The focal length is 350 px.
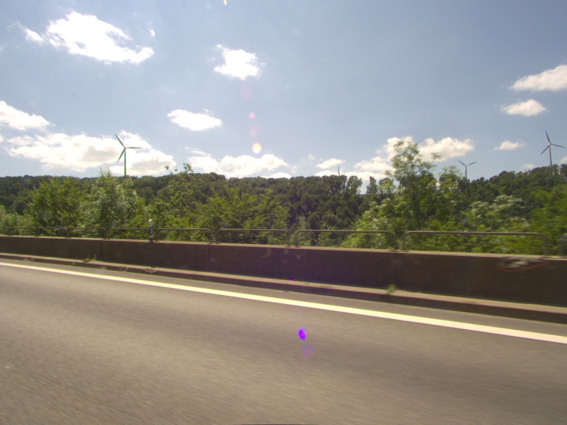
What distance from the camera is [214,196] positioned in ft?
63.7

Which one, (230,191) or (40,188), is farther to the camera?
(40,188)

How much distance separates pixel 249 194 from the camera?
56.8ft

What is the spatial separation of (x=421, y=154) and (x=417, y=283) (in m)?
15.0

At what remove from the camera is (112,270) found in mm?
10395

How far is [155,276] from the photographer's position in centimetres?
942

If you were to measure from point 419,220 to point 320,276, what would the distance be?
1317 centimetres

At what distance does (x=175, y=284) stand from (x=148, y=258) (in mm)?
3034

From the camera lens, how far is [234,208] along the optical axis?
16631 mm

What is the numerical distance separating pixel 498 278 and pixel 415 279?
1363 mm

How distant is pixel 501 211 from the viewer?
57.6 feet

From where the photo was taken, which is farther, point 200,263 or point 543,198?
point 543,198

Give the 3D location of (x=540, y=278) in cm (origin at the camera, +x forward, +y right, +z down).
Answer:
(579, 420, 105)

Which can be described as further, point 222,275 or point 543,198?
point 543,198

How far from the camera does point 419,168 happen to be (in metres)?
20.5

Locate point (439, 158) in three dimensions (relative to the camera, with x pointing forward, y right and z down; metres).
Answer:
(19.55, 8.64, -2.84)

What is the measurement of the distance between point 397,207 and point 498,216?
16.3ft

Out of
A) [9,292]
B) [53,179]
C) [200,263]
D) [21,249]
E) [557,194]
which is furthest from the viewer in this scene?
[53,179]

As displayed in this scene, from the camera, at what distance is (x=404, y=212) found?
2071 cm

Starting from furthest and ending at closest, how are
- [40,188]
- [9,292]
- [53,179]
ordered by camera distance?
1. [53,179]
2. [40,188]
3. [9,292]

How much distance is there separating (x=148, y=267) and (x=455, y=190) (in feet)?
52.8

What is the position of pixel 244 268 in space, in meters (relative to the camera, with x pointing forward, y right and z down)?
(8.83, -1.00, 1.37)

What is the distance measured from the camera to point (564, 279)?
5.61 m
